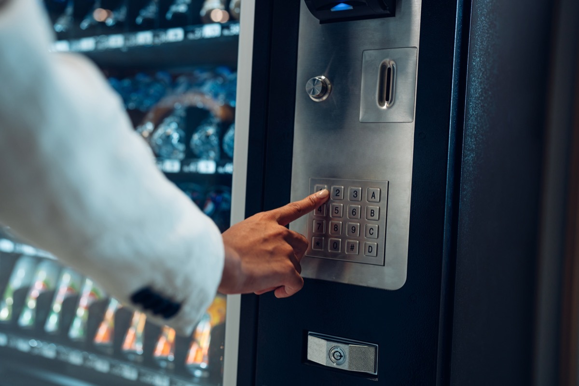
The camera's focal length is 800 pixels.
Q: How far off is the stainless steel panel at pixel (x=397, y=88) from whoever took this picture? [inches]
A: 38
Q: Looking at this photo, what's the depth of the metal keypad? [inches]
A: 39
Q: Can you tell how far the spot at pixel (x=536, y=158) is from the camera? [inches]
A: 41
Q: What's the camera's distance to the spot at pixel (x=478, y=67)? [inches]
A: 38
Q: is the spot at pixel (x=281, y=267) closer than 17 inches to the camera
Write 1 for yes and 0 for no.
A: 0
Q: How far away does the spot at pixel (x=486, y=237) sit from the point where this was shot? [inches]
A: 39
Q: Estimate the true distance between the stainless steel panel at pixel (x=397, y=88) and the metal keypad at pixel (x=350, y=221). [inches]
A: 7
